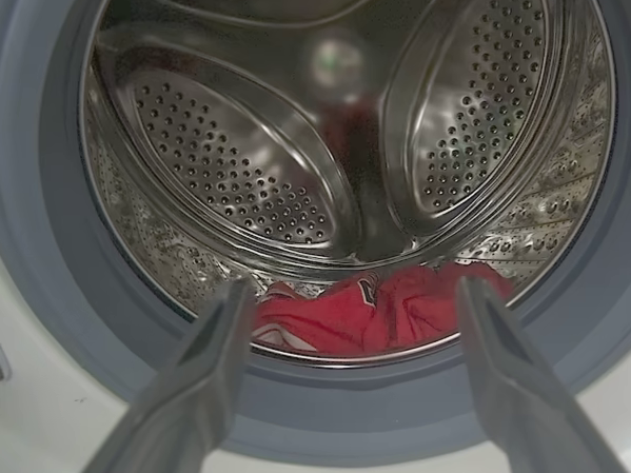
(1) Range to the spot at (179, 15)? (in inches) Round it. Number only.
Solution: 22
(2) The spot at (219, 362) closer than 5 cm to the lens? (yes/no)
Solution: No
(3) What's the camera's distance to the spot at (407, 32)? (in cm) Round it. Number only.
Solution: 57
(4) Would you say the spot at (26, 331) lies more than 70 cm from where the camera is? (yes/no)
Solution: No
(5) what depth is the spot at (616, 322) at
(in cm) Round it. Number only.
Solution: 27
